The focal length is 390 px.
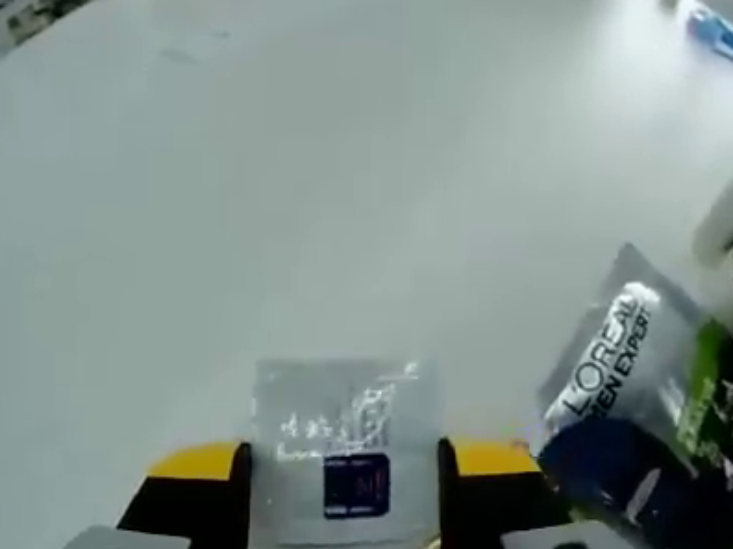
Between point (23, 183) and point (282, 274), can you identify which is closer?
point (282, 274)

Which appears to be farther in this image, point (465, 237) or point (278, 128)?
point (278, 128)

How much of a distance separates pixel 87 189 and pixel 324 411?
0.193m

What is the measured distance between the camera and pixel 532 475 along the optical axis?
7.6cm

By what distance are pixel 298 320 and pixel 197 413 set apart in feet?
0.174

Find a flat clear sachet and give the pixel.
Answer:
[339,426]

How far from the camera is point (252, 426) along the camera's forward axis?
127 millimetres

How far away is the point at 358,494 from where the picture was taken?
0.377 ft

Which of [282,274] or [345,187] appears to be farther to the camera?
[345,187]

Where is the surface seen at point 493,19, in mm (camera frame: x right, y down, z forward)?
(131, -249, 312)

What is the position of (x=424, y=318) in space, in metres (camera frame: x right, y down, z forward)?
(0.023, 0.017, 0.149)

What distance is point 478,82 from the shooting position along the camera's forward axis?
0.787ft

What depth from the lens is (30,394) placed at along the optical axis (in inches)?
4.88

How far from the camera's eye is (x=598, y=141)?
21.2cm

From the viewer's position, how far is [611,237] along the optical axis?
0.562 feet

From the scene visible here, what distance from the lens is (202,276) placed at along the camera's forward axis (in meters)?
0.158

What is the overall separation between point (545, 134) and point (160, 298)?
22.9 cm

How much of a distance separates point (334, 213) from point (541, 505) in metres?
0.144
